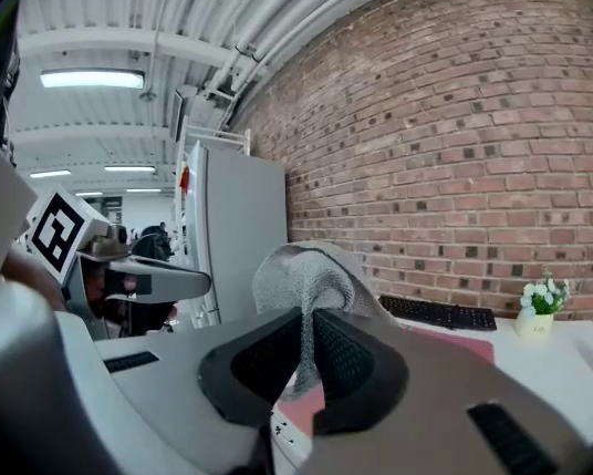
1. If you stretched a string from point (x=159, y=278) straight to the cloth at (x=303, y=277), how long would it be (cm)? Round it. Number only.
14
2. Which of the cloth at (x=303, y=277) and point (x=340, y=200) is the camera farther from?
point (x=340, y=200)
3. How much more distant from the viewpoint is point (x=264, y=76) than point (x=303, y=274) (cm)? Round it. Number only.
111
